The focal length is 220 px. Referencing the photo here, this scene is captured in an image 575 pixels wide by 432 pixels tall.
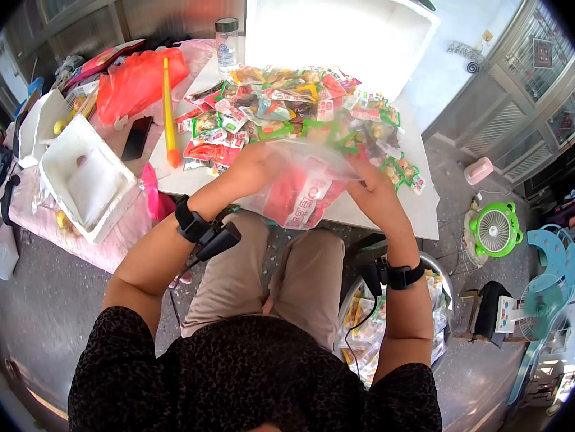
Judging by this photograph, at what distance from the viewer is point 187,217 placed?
0.847ft

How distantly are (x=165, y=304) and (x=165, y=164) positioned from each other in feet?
2.053

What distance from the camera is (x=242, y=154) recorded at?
270mm

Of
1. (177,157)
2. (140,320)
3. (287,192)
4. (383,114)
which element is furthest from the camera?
(383,114)

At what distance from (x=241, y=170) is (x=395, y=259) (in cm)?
24.0

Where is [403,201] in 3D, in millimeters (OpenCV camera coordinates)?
(303, -37, 518)

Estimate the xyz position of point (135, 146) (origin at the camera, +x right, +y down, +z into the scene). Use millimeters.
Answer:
(-461, -212, 527)

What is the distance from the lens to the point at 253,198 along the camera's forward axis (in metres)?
0.381

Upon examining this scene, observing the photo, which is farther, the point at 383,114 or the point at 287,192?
the point at 383,114

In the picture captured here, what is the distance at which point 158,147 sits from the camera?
475mm

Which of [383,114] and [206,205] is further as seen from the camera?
[383,114]

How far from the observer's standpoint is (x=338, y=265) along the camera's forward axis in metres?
0.504

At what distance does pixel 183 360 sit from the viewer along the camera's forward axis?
180 mm

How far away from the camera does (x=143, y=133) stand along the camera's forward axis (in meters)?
0.538

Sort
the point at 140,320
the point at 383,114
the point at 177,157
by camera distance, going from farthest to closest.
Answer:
the point at 383,114 > the point at 177,157 > the point at 140,320

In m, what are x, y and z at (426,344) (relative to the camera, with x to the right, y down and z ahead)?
(0.224, 0.204, 0.256)

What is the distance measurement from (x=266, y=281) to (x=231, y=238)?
628 millimetres

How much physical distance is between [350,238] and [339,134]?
59.0 cm

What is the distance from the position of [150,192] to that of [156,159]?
3.74 inches

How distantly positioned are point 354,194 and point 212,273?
0.329 metres

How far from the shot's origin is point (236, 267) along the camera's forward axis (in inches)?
17.35

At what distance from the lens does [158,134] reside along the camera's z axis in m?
0.562
